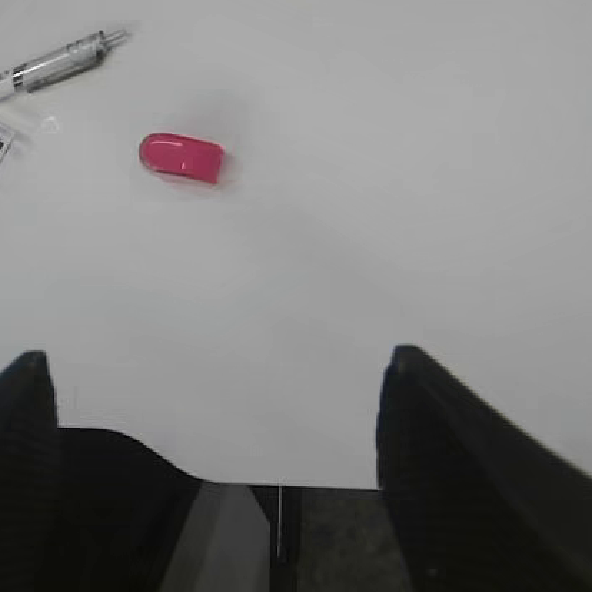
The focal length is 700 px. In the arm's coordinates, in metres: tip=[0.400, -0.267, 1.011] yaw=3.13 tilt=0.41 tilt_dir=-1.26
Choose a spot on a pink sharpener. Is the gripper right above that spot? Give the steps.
Pink sharpener: at (183, 156)
Going straight down, the gripper lands at: (267, 257)
Gap right in the image ≈ -0.038 m
Gap up in the image ≈ 0.049 m
Image right, in the arm's axes = (cos(yaw), sin(yaw)) = (cos(3.13), sin(3.13)) = (-1.000, 0.012)
Image up, in the arm's axes = (-sin(yaw), cos(yaw)) = (-0.012, -1.000)
Move = gap right · image right + gap up · image up = -0.038 · (-1.000, 0.012) + 0.049 · (-0.012, -1.000) = (0.037, -0.049) m
Target = tip + move = (0.400, -0.267) + (0.037, -0.049) = (0.437, -0.316) m
Length of the move = √(0.037² + (-0.049)²) = 0.061 m
Lined up (within 0.02 m)? 0.061 ≥ 0.02, so no
